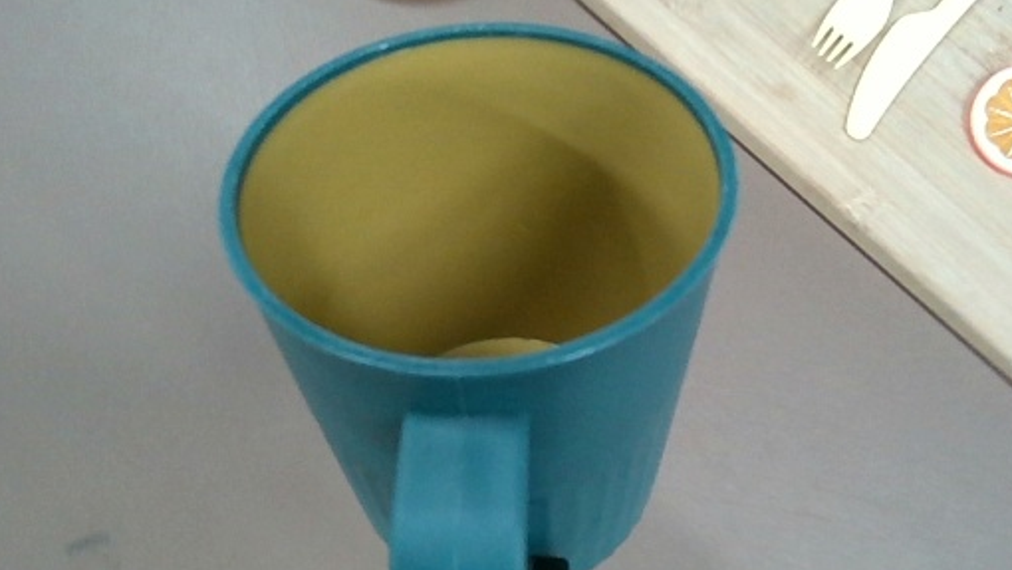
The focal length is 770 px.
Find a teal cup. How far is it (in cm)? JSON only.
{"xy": [479, 215], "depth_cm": 17.2}
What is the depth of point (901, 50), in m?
0.381
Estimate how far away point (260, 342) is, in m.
0.369
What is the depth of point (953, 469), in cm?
36.9
